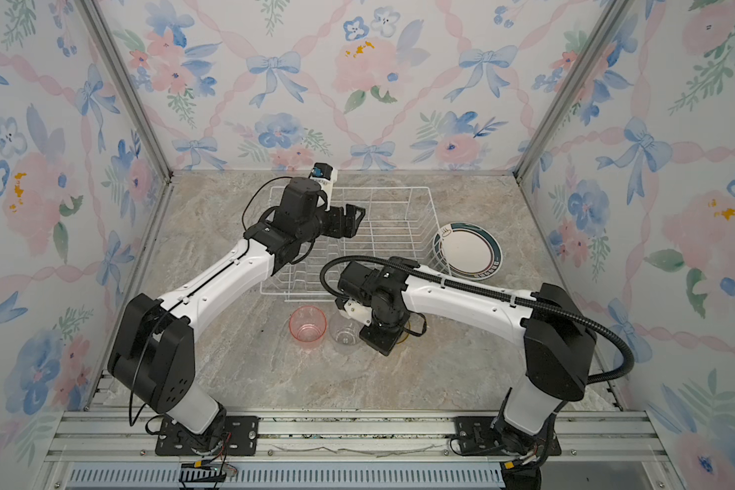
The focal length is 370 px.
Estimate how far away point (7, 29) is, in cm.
63.3
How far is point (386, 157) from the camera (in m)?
1.23
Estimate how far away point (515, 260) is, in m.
1.02
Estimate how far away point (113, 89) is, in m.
0.97
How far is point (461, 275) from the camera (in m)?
0.95
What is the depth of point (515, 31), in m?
0.91
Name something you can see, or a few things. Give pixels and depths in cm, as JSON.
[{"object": "pink plastic cup", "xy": [307, 323], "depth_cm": 90.1}, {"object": "aluminium base rail", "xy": [287, 437], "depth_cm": 76.6}, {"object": "grey vent grille", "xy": [80, 475], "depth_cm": 71.7}]
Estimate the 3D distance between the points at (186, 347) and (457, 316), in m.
0.37
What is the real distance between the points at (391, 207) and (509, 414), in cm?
63.1
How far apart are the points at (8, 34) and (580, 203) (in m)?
1.31
